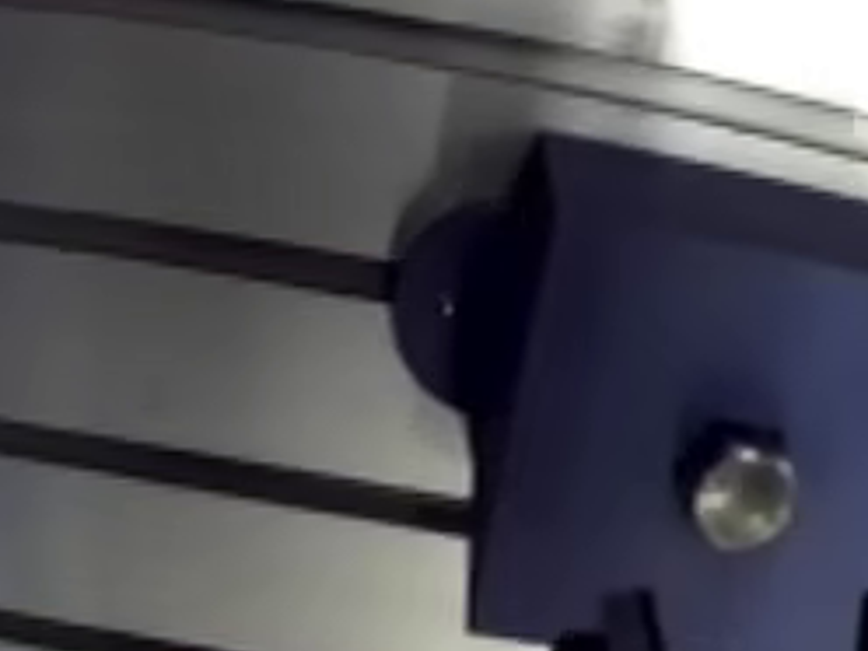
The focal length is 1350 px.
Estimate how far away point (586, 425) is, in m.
0.21
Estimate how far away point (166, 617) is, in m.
0.31
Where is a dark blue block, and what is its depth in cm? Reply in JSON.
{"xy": [740, 302], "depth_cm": 20.2}
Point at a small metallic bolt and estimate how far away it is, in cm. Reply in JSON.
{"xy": [740, 474], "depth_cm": 20.4}
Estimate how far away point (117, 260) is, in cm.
26.8
